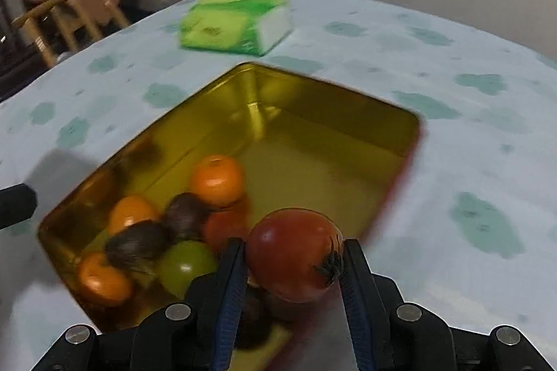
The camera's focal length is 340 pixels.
If depth is the z coordinate along the optical axis, pointing away from the lens, is the depth of the green tissue pack lower than that of the green fruit at [185, 266]?
No
If a label said the red tomato at [294, 254] is shorter than the green tissue pack, would the label be inaccurate?
No
Would the gripper need to open wider for the green tissue pack than for the red tomato at [294, 254]?
Yes
Is a rightward move in the image the correct choice for getting from the red tomato at [294, 254] to the green fruit at [185, 266]?
No
